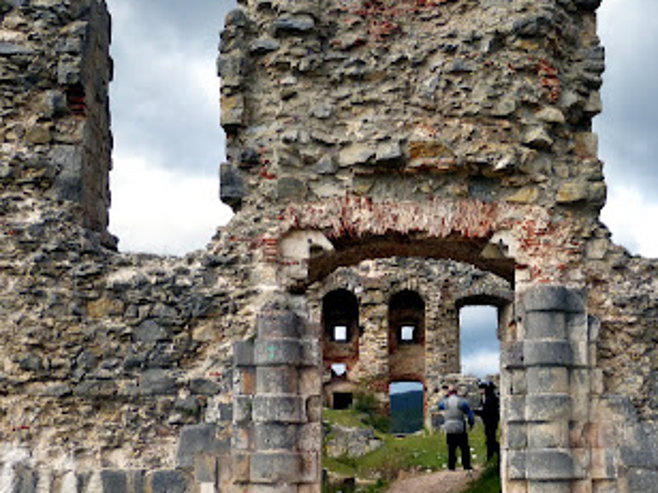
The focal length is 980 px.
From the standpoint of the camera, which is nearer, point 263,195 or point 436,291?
point 263,195

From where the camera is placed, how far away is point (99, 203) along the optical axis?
11.1 m

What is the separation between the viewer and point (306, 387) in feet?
31.6

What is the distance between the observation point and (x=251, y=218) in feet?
33.5

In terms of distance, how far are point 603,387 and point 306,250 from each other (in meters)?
3.31

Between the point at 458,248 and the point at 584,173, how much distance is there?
1574 mm

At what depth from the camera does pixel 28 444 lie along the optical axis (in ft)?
31.9

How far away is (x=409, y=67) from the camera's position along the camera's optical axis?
1042 cm

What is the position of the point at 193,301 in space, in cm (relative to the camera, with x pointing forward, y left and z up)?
(1005, 134, -56)

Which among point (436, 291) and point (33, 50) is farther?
point (436, 291)

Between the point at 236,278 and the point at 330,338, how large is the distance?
16.0m

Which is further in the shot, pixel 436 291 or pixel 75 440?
pixel 436 291

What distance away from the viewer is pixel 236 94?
1053 centimetres

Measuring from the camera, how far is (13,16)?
420 inches

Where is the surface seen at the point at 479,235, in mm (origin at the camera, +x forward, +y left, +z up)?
(10056, -1561, 111)

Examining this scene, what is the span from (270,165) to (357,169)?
0.91 m

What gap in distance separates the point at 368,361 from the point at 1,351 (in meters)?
15.2

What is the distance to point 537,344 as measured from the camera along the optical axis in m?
9.46

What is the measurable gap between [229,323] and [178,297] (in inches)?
22.8

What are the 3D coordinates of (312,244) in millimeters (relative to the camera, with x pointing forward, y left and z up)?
(10112, 153, 20)

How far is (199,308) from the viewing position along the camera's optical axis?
10.0 meters
